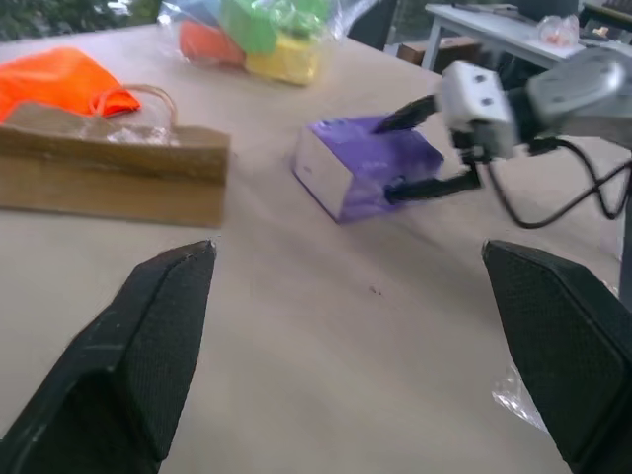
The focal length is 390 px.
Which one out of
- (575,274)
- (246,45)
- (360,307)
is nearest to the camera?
(575,274)

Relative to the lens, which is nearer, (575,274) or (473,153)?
(575,274)

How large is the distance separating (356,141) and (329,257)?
0.105 m

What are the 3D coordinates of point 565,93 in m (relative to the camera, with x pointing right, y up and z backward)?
(0.183, 0.107, -0.284)

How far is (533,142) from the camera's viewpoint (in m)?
0.315

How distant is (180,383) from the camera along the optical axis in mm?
75

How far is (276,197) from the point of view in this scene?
1.141 feet

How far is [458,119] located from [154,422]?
0.284 metres

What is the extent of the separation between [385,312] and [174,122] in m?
0.298

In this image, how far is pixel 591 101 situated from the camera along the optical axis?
276mm

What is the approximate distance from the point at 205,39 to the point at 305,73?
0.137 m

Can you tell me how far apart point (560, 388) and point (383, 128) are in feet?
1.019

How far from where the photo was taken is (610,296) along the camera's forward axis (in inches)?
2.68

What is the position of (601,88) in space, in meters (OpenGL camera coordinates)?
(0.204, 0.107, -0.275)

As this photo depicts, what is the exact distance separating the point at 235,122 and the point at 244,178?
0.105 metres

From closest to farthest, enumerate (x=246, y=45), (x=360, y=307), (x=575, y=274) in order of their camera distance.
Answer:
1. (x=575, y=274)
2. (x=360, y=307)
3. (x=246, y=45)

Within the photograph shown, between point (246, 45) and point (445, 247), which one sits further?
point (246, 45)

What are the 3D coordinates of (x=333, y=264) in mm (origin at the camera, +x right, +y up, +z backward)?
(13, -20, -297)

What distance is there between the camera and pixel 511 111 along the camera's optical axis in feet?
0.959

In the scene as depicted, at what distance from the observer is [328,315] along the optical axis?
0.846ft

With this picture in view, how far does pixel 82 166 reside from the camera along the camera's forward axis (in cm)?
32.4

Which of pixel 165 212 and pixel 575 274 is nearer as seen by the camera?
pixel 575 274

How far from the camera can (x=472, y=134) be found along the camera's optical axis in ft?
0.949
